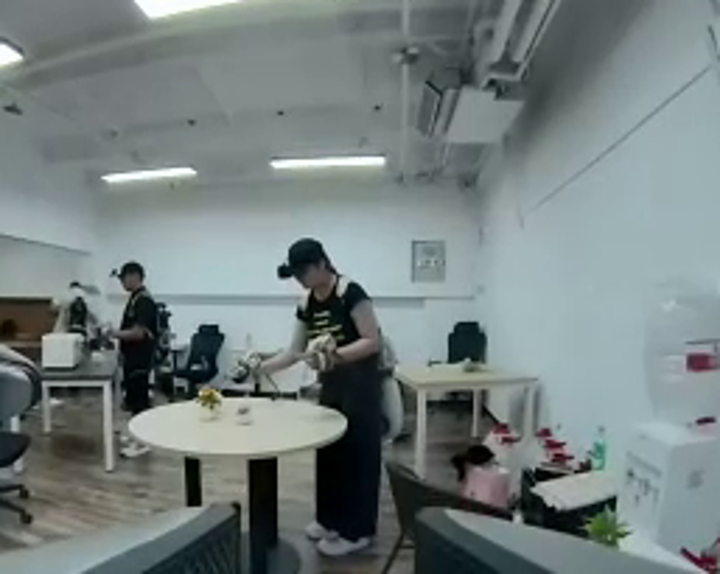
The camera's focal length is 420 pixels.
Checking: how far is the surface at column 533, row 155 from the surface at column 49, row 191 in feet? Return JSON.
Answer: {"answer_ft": 18.7}
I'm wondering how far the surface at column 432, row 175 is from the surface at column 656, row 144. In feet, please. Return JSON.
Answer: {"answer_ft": 12.6}
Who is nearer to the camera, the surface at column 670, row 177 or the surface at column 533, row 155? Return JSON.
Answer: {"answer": "surface at column 670, row 177"}
